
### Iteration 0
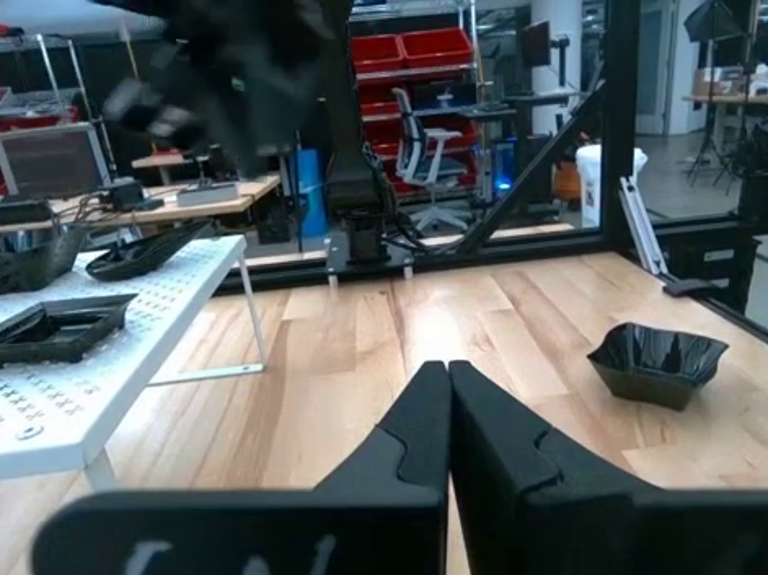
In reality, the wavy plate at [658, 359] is 6.0 cm wide.

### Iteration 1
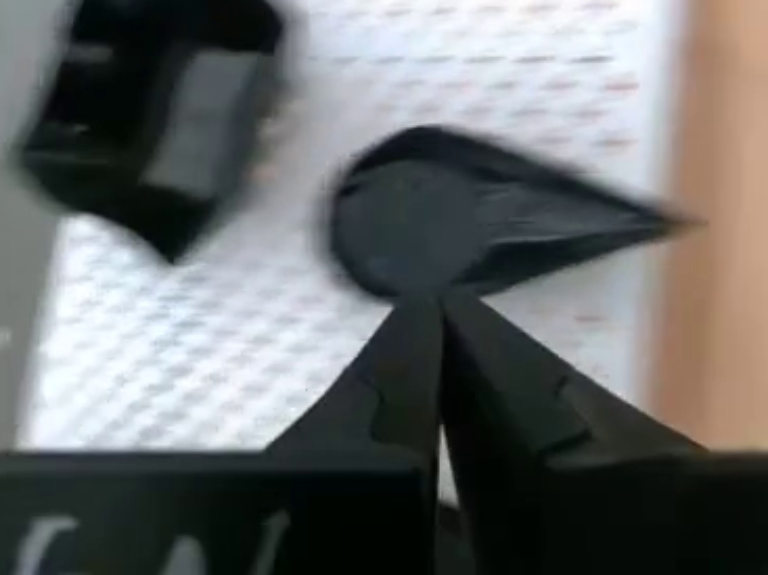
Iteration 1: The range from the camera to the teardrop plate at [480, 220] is 16.6 cm.
